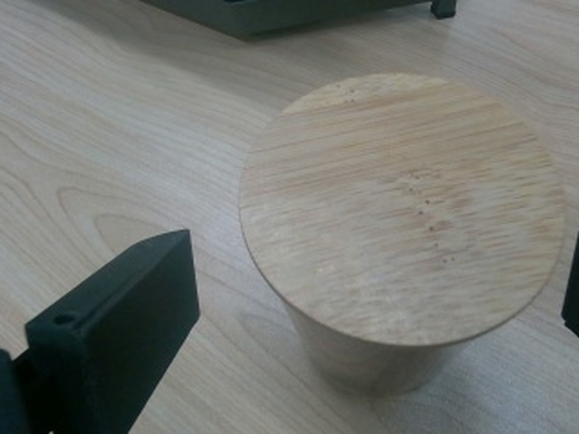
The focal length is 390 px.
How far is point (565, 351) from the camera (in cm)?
14.3
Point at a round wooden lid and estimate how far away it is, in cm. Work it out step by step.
Position in the image: (402, 205)
Opposite edges: (241, 209), (563, 209)
Apparent span = 563 − 241 = 322 px
Real span ≈ 6.4 cm
Distance from the camera = focal length × real span ÷ apparent span = 390 × 6.4 ÷ 322 = 7.8 cm
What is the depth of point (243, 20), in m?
0.226
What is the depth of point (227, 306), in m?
0.157
